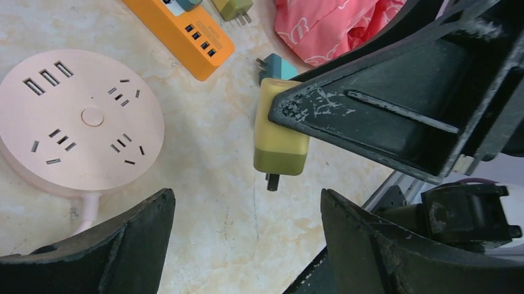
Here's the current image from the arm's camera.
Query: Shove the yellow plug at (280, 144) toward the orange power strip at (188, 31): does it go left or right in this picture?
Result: Left
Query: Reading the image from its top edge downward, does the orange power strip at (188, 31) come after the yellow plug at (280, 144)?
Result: No
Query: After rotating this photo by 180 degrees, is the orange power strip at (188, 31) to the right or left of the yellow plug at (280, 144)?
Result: Right
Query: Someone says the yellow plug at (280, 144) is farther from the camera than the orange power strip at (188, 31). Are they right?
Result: No
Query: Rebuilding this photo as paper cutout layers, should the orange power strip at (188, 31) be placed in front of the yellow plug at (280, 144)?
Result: No
